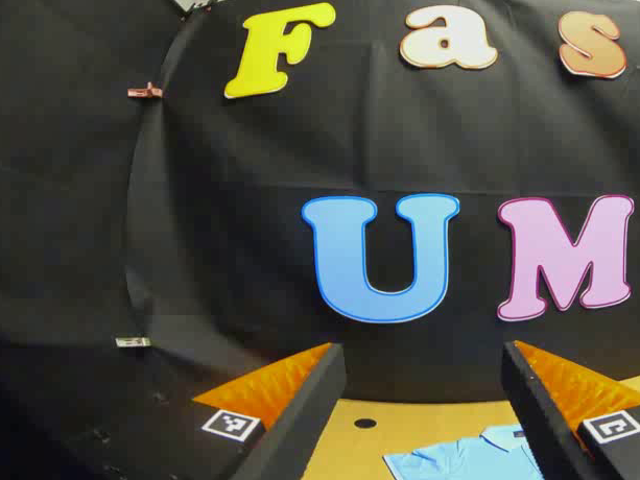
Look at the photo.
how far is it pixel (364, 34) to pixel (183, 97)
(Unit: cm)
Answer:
About 50.3 cm.
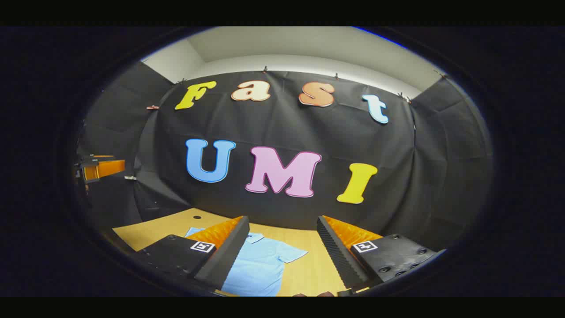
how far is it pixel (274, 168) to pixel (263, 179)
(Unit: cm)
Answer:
About 9.1 cm.
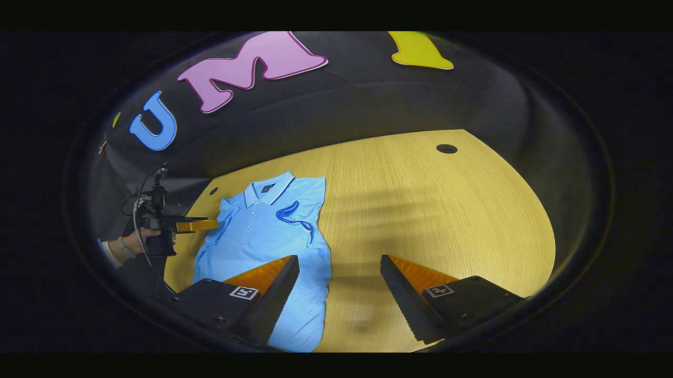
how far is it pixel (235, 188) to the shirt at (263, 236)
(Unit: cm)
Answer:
About 29.9 cm.
